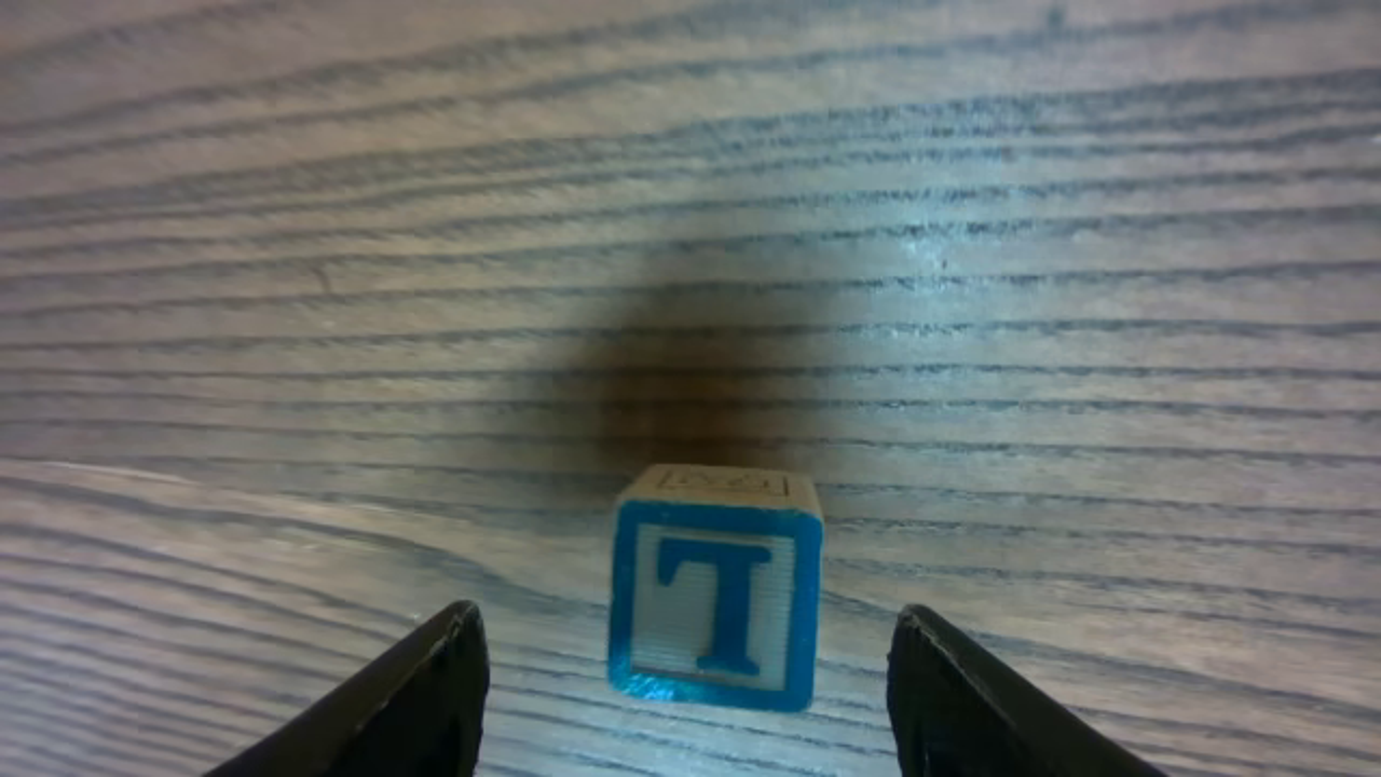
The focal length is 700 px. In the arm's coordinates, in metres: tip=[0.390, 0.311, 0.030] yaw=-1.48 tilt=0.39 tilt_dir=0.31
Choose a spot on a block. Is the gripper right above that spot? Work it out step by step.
Block: at (721, 529)
Where the gripper would land: (684, 637)
Offset right in the picture ≈ 0.005 m
Offset up in the picture ≈ 0.015 m
Picture right, in the arm's axes = (cos(yaw), sin(yaw)) = (cos(-1.48), sin(-1.48)) = (0.091, -0.996)
Picture up, in the arm's axes = (-sin(yaw), cos(yaw)) = (0.996, 0.091)
Move = offset right × picture right + offset up × picture up = 0.005 × (0.091, -0.996) + 0.015 × (0.996, 0.091) = (0.015, -0.004) m
Goal = tip + move = (0.390, 0.311) + (0.015, -0.004) = (0.405, 0.307) m
Distance to move = √(0.015² + (-0.004)²) = 0.016 m
Lined up (within 0.02 m)? 0.016 < 0.02, so yes
